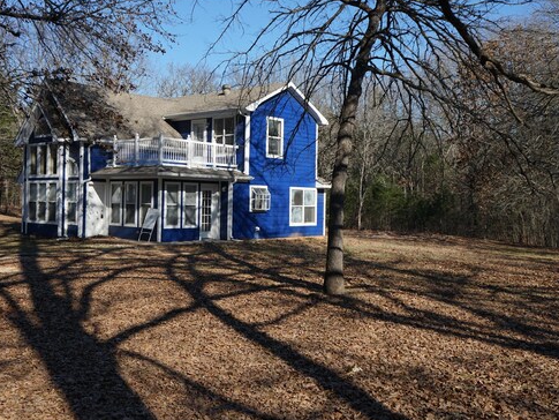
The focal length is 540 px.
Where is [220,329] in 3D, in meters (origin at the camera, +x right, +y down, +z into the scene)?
(-0.82, 1.66, 7.53)

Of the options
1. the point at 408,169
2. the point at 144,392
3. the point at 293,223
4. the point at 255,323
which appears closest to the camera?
the point at 144,392

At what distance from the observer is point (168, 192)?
1947cm

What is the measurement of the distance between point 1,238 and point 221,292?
13.6m

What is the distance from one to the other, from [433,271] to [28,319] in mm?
9602

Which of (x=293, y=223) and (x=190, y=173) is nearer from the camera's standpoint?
(x=190, y=173)

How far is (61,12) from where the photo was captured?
29.2 feet

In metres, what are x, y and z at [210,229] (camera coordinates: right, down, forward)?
(-2.70, 0.74, 20.89)

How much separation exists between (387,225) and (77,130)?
81.3ft

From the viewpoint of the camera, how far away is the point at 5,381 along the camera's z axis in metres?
5.30

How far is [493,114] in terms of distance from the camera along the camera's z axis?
1031 cm

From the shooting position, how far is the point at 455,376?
584 centimetres

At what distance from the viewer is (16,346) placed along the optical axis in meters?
6.44

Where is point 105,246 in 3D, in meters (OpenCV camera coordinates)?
(-5.67, 1.18, 17.28)

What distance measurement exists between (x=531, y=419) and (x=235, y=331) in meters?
3.84

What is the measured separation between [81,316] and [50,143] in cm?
1483

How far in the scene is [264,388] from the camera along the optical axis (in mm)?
5381

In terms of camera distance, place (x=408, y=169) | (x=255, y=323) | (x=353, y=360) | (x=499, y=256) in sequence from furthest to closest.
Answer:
(x=499, y=256), (x=408, y=169), (x=255, y=323), (x=353, y=360)

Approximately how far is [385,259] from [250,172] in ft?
24.9

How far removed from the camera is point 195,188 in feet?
66.5

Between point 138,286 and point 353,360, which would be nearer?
point 353,360

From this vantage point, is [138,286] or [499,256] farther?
[499,256]

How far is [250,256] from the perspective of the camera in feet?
51.7
